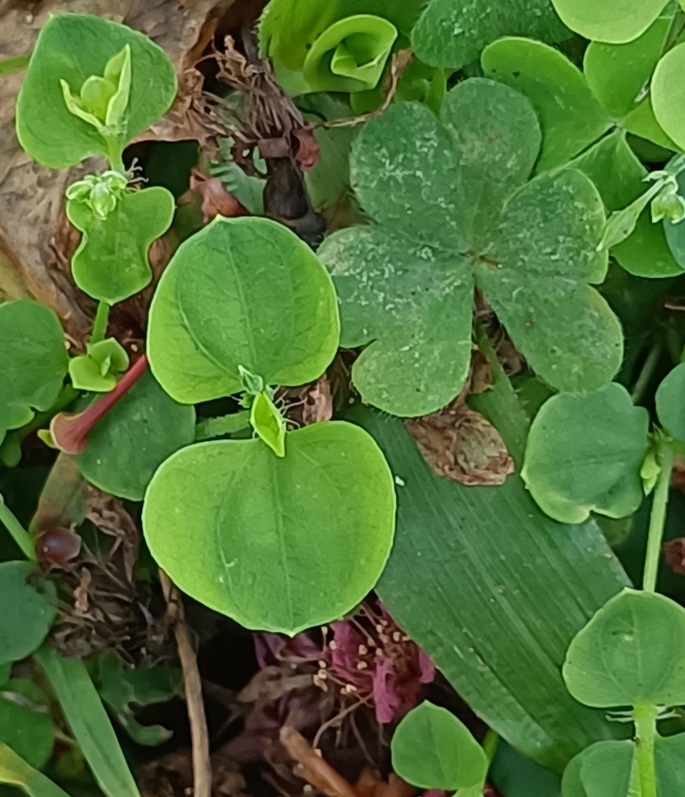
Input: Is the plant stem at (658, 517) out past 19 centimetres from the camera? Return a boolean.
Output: False
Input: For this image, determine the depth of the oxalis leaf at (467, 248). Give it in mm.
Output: 124 millimetres.
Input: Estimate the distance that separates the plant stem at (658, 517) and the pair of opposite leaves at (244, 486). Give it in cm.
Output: 3.5 centimetres.
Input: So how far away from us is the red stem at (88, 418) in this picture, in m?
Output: 0.125 metres.
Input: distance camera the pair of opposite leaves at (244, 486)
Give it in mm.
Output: 113 millimetres.
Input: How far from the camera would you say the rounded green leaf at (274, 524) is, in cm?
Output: 11.3 centimetres.
